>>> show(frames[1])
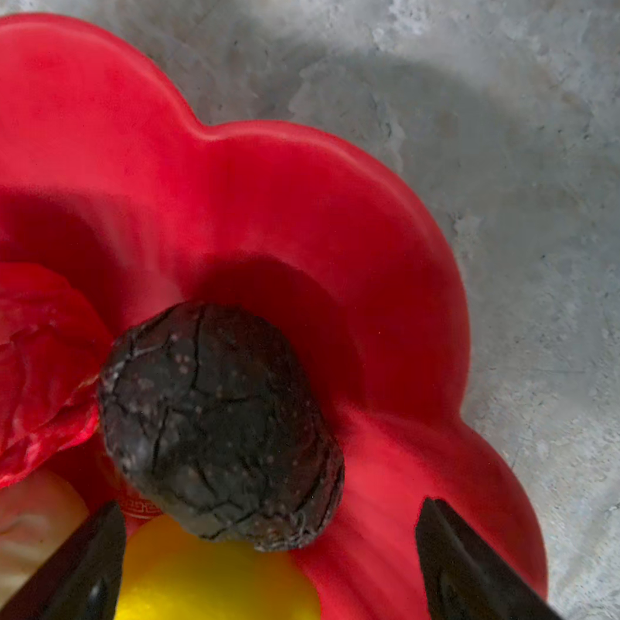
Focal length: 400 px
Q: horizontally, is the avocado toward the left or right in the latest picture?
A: Left
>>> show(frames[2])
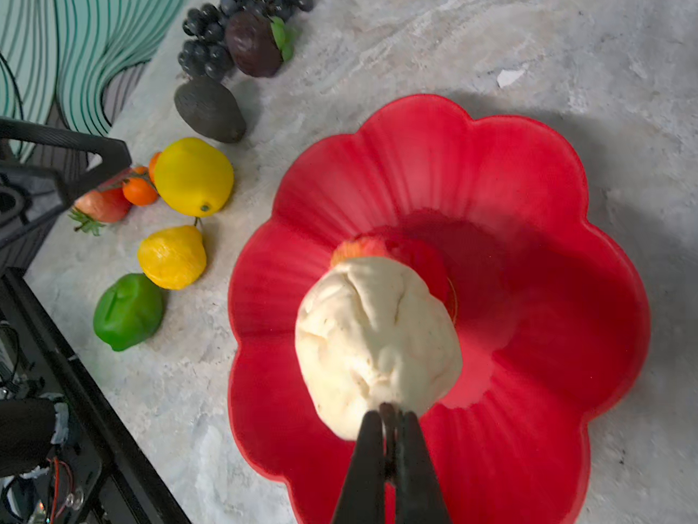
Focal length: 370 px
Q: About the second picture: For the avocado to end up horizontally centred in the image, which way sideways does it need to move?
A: Right
